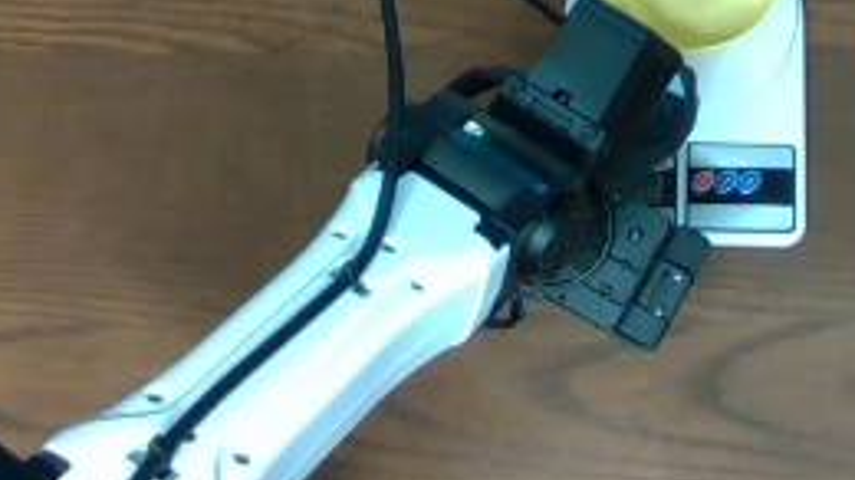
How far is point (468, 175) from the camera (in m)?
0.570
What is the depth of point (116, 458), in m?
0.447
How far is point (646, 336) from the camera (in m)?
0.758
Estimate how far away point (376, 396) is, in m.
0.535
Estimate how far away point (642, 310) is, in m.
0.760
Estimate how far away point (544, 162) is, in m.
0.587
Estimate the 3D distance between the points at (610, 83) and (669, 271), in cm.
15.8
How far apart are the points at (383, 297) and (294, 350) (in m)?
0.040
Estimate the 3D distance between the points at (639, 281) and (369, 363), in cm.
25.5
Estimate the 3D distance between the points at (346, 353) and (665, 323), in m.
0.284
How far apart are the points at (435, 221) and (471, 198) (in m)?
0.019
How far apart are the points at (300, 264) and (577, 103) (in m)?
0.159
